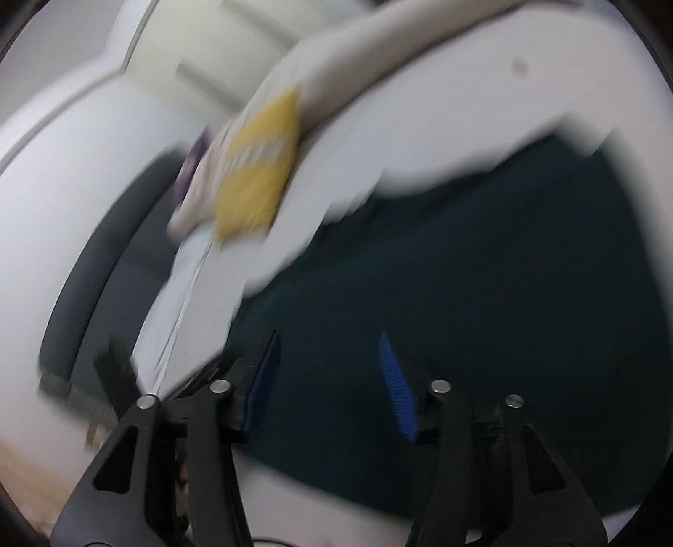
* **distance from camera to the surface at 469,155:** 22 cm
* **the surface at 491,152 z distance from camera:** 20 cm
* **farther target (the surface at 223,428, the surface at 406,157):** the surface at 406,157
* **the surface at 403,176 z distance from camera:** 29 cm
* **the surface at 440,173 distance from lens:** 25 cm
* **the surface at 540,160 distance to camera:** 15 cm
